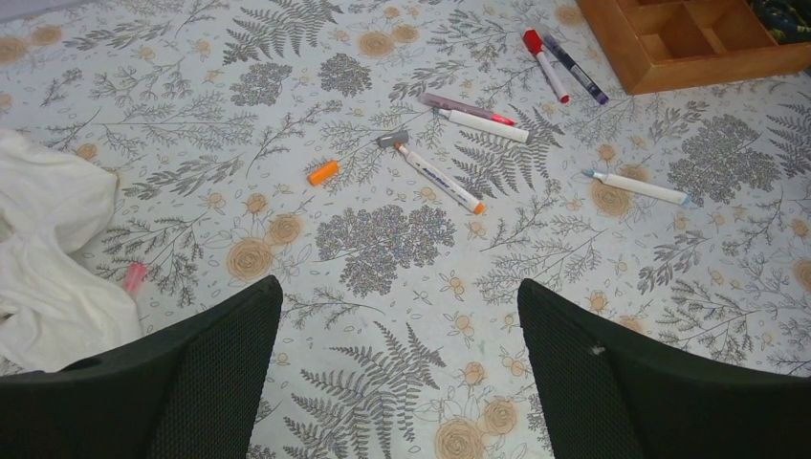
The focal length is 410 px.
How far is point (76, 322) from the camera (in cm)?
30.4
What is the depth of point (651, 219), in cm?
42.6
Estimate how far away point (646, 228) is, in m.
0.421
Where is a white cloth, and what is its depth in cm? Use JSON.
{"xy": [69, 313], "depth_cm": 29.9}
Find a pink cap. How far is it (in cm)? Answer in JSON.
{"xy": [136, 272], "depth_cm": 35.1}
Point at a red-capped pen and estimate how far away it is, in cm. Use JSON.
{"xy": [429, 99], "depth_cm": 44.7}
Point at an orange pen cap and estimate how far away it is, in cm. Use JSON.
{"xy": [328, 169], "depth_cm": 40.1}
